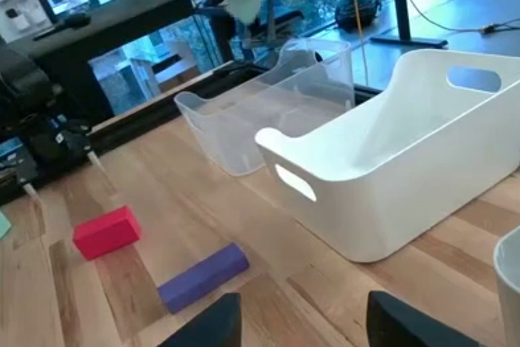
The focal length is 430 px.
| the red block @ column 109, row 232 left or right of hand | left |
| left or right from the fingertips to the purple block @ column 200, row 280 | left |
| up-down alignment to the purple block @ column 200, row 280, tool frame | 4.0 inches down |
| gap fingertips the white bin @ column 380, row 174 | 7.2 inches |
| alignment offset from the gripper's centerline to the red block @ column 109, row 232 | 6.9 inches left and 3.8 inches down |
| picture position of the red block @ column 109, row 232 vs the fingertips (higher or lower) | higher |
